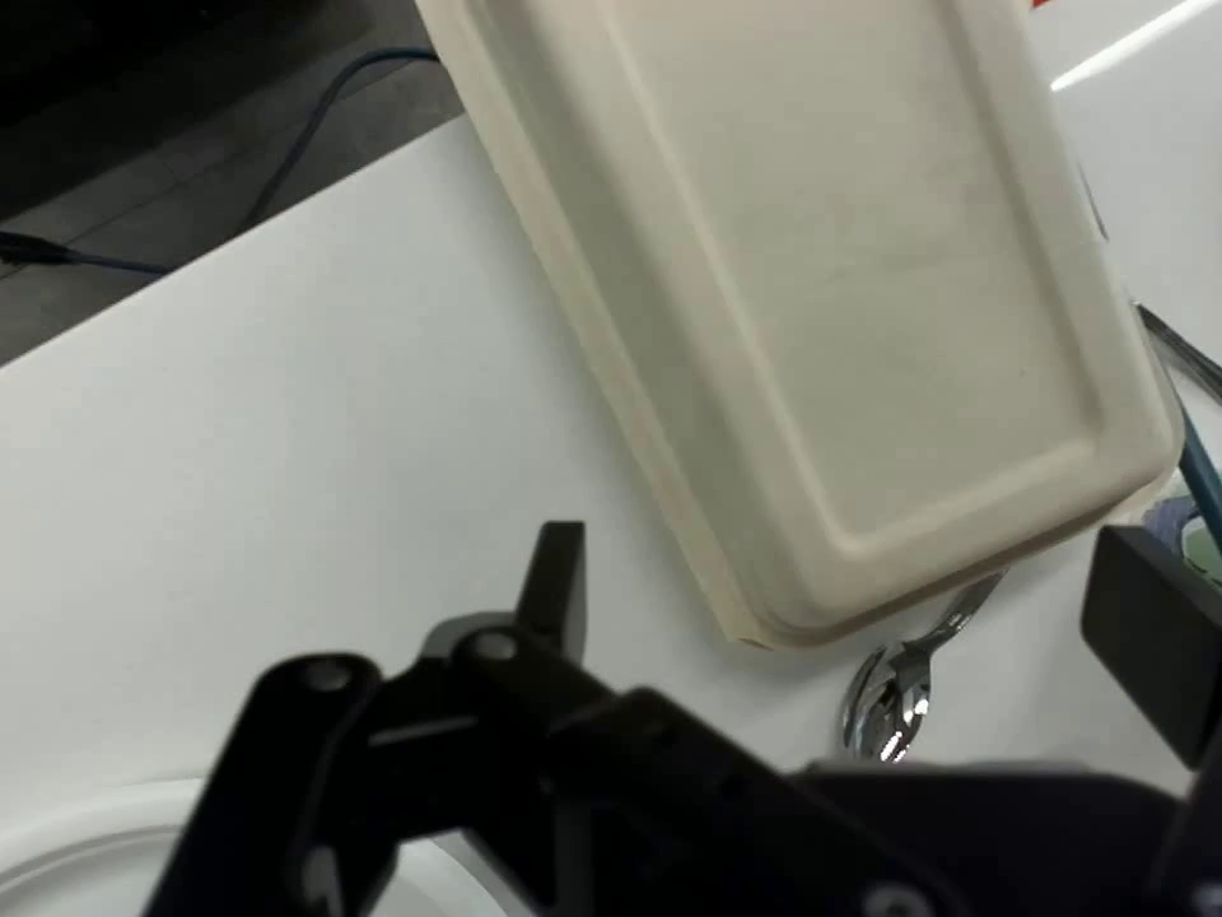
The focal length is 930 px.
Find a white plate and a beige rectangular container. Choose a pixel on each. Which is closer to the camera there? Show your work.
White plate: at (93, 847), depth ≈ 27.4 cm
Beige rectangular container: at (856, 292), depth ≈ 23.7 cm
Comparison: 23.7 < 27.4
Answer: beige rectangular container
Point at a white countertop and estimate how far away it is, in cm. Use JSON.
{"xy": [321, 419], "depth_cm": 29.0}
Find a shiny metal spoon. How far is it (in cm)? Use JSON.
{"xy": [892, 694], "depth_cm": 34.3}
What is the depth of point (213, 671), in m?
0.288
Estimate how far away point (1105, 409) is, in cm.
24.3
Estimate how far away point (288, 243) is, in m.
0.283
